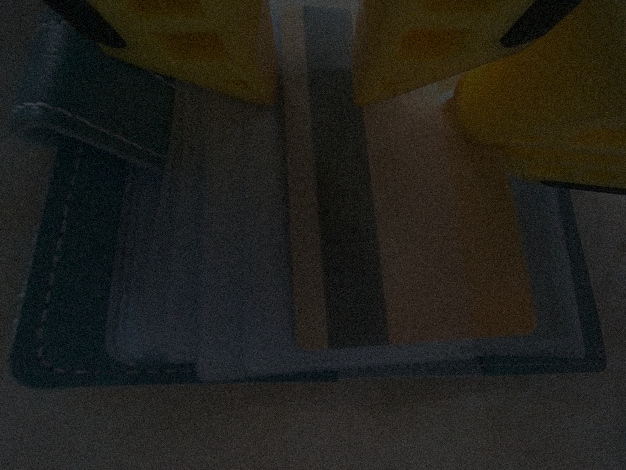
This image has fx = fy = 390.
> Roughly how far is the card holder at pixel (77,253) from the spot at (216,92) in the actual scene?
approx. 4.2 centimetres
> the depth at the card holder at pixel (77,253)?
approx. 6.5 centimetres
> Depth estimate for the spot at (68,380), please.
approx. 6.1 centimetres
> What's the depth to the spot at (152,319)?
approx. 6.8 centimetres
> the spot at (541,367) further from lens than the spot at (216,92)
yes
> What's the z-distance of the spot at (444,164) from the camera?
approx. 9.1 centimetres
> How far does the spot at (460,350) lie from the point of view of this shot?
approx. 8.3 centimetres
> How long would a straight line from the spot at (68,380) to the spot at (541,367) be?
approx. 11.7 centimetres
